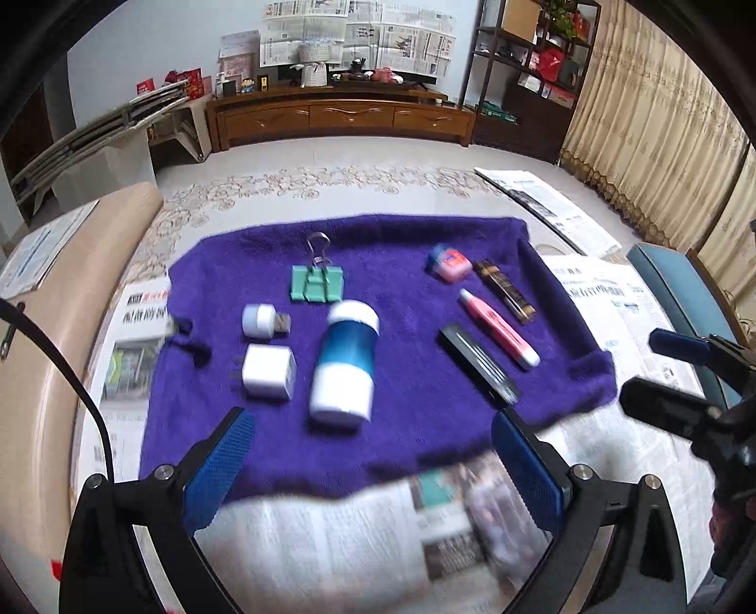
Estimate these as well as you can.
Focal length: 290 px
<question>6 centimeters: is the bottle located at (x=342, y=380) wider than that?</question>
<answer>No</answer>
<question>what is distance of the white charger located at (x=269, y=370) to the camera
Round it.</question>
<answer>17 centimeters</answer>
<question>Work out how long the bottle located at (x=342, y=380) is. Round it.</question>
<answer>8 centimeters</answer>
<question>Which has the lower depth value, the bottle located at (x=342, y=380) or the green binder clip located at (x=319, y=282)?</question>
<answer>The bottle</answer>
